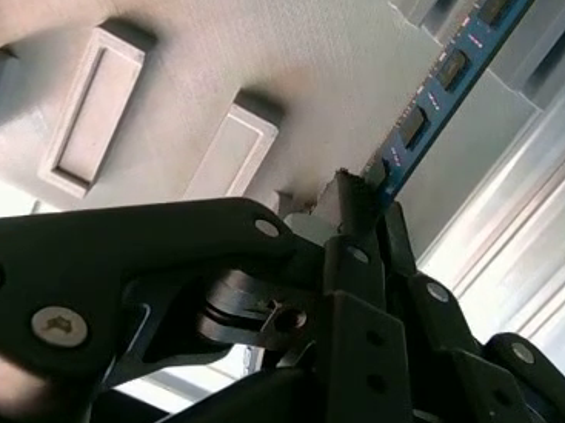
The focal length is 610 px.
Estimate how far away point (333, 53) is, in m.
0.199
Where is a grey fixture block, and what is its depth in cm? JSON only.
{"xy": [113, 60], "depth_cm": 19.2}
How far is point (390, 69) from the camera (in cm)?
20.2
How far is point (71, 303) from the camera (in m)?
0.082
